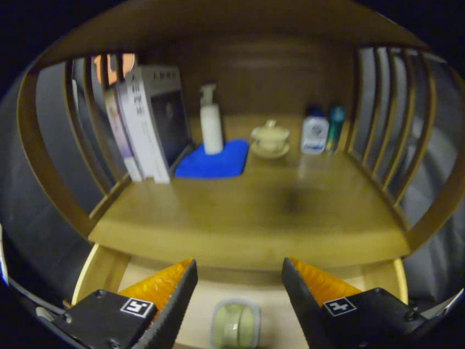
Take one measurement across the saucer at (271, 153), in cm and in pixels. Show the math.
Physical size ≈ 8.8 cm
Edge pixels: (250, 149), (288, 151)
Size in the image = √((288 − 250)² + (151 − 149)²) = 38 px
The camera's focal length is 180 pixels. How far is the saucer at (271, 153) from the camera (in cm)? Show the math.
Distance from the camera = focal length × physical size / size in the image = 180 × 8.8 / 38 = 41.7 cm
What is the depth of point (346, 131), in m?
0.382
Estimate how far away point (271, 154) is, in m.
0.382
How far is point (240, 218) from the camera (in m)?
0.250
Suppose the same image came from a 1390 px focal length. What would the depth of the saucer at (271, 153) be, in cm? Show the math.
Distance from the camera = focal length × physical size / size in the image = 1390 × 8.8 / 38 = 321.9 cm
